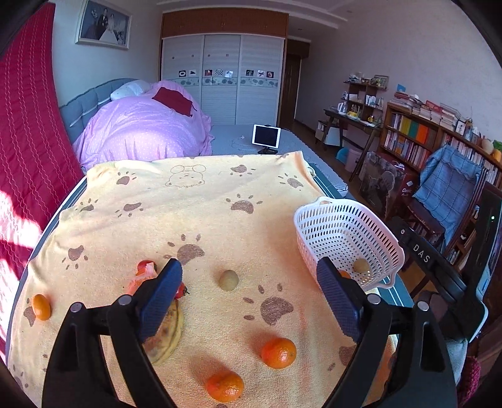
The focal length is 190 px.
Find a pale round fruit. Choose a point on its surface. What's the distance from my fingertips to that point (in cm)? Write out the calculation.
Where the fingertips would meet: pixel (248, 257), depth ~ 13.1 cm
Pale round fruit: pixel (228, 279), depth ~ 24.5 cm
Forward = object depth - fingertip depth = 24.5 - 13.1 = 11.4 cm
Right of the fingertips ~ -2.7 cm
Down from the fingertips ~ 6.2 cm
Total distance = sqrt(forward**2 + right**2 + down**2) = sqrt(11.4**2 + (-2.7)**2 + 6.2**2) = 13.3 cm
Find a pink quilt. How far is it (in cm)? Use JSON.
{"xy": [141, 132], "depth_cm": 91.0}
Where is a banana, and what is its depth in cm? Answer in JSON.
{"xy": [168, 335], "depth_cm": 16.9}
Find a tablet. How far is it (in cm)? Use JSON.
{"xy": [266, 135], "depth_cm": 150.2}
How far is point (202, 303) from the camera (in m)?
0.233
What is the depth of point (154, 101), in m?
1.235
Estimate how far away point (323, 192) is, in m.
0.463
